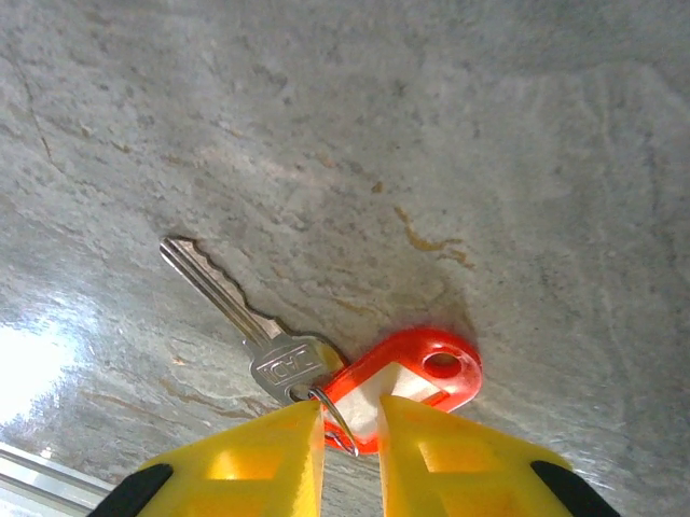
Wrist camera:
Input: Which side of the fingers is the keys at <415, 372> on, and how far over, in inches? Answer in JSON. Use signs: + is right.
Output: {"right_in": 0.5}
